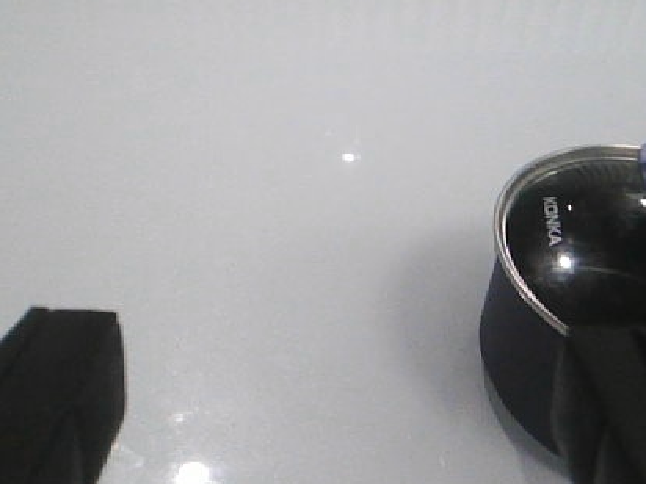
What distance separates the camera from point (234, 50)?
27.18 inches

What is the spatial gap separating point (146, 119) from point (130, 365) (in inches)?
9.56

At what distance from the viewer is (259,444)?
0.392 metres

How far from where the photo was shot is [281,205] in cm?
52.9

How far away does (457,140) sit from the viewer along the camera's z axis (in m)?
0.598

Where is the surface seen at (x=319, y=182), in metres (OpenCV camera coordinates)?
(-0.003, -0.043, 0.550)

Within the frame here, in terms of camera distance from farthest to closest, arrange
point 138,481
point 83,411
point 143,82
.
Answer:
point 143,82 → point 138,481 → point 83,411

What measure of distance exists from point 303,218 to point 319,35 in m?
0.270

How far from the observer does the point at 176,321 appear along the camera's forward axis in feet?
1.475

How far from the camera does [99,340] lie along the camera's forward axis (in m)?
0.099

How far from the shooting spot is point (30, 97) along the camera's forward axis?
61.9cm

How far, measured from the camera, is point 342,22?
2.435 ft

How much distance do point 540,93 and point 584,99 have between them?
0.124 feet

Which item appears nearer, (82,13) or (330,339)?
(330,339)

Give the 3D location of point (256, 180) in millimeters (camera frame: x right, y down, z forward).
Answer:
(-48, -44, 550)

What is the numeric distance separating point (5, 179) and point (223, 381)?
0.239 meters

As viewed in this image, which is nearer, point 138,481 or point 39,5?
point 138,481

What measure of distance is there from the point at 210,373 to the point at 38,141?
0.259 meters

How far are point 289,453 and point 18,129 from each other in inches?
13.70

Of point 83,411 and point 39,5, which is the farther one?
point 39,5

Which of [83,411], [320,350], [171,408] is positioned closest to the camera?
[83,411]

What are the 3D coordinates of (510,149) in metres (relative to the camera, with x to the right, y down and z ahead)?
(0.146, -0.072, 0.591)

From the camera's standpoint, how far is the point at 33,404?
88mm
